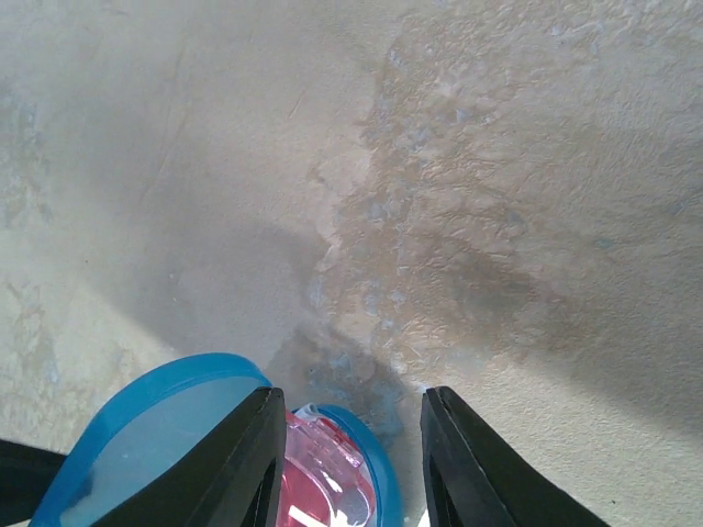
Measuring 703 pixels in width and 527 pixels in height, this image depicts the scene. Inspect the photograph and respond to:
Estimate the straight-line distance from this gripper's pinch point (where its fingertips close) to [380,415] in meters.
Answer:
0.060

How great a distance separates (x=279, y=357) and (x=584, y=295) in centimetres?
11.3

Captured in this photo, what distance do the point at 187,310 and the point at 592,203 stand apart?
0.173 metres

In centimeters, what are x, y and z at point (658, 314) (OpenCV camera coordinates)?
(8.2, 1.4, 11.4)

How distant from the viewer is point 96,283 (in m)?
0.243

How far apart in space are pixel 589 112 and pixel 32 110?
1.130ft

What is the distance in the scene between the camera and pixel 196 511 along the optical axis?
5.2cm

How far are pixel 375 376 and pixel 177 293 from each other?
0.111m

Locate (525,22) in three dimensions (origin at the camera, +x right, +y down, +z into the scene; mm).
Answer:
(56, -76, 136)

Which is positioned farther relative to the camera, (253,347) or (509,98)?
(253,347)

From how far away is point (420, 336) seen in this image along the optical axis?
0.480 feet

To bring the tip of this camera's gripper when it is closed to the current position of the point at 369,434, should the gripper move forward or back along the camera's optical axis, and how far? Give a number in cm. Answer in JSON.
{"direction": "forward", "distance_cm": 4.5}

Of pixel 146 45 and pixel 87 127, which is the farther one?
pixel 87 127

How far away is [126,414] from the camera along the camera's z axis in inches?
4.47

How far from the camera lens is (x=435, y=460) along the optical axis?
0.286 ft

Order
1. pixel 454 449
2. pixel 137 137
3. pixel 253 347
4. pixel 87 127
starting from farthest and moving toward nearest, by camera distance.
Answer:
pixel 87 127, pixel 137 137, pixel 253 347, pixel 454 449

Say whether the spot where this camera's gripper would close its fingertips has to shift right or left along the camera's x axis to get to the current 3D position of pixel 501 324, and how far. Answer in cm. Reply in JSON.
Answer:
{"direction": "right", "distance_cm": 4.6}

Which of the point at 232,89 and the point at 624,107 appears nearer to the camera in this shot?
the point at 624,107

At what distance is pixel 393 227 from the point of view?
0.506ft

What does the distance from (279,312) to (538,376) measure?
0.099 meters

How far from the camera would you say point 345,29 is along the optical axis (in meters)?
0.171

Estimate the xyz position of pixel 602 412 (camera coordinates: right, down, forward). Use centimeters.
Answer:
(7.0, 4.2, 11.8)

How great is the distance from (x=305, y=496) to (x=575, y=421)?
8.1 centimetres

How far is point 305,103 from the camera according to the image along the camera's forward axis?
17.8 centimetres

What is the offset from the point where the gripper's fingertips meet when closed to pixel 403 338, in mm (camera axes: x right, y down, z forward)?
(17, -6, 54)

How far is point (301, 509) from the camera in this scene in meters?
0.125

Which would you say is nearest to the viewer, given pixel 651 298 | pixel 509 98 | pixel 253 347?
pixel 651 298
